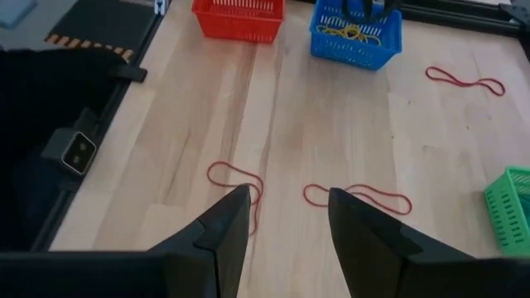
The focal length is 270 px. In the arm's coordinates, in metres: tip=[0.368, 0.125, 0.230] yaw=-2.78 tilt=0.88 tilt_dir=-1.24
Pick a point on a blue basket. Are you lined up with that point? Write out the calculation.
Blue basket: pixel (365, 55)
Where the gripper would land, going straight down: (268, 267)
Error right in the image: about 0.161 m
Error up in the image: about 0.324 m
Image right, in the arm's axes = (cos(yaw), sin(yaw)) = (cos(-2.78), sin(-2.78)) = (-0.935, -0.354)
Image up, in the arm's axes = (-sin(yaw), cos(yaw)) = (0.354, -0.935)
Move = error right * image right + error up * image up = 0.161 * (-0.935, -0.354) + 0.324 * (0.354, -0.935) = (-0.036, -0.360) m
New position = tip + move = (0.368, 0.125) + (-0.036, -0.360) = (0.332, -0.235) m
Length of the move = sqrt((-0.036)^2 + (-0.360)^2) = 0.362 m
Lined up (within 0.02 m)? 0.362 >= 0.02, so no
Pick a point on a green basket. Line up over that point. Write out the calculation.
Green basket: pixel (507, 194)
Where the gripper would land, going straight down: (268, 267)
Error right in the image: about 0.301 m
Error up in the image: about 0.082 m
Image right, in the arm's axes = (cos(yaw), sin(yaw)) = (cos(-2.78), sin(-2.78)) = (-0.935, -0.354)
Image up, in the arm's axes = (-sin(yaw), cos(yaw)) = (0.354, -0.935)
Move = error right * image right + error up * image up = 0.301 * (-0.935, -0.354) + 0.082 * (0.354, -0.935) = (-0.252, -0.183) m
New position = tip + move = (0.368, 0.125) + (-0.252, -0.183) = (0.116, -0.058) m
Length of the move = sqrt((-0.252)^2 + (-0.183)^2) = 0.311 m
Already lined up (within 0.02 m)? 0.311 >= 0.02, so no
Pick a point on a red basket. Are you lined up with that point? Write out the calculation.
Red basket: pixel (243, 20)
Where the gripper would land, going straight down: (268, 267)
Error right in the image: about -0.043 m
Error up in the image: about 0.370 m
Image right, in the arm's axes = (cos(yaw), sin(yaw)) = (cos(-2.78), sin(-2.78)) = (-0.935, -0.354)
Image up, in the arm's axes = (-sin(yaw), cos(yaw)) = (0.354, -0.935)
Move = error right * image right + error up * image up = -0.043 * (-0.935, -0.354) + 0.370 * (0.354, -0.935) = (0.171, -0.331) m
New position = tip + move = (0.368, 0.125) + (0.171, -0.331) = (0.539, -0.206) m
Length of the move = sqrt(0.171^2 + (-0.331)^2) = 0.373 m
Lined up (within 0.02 m)? 0.373 >= 0.02, so no
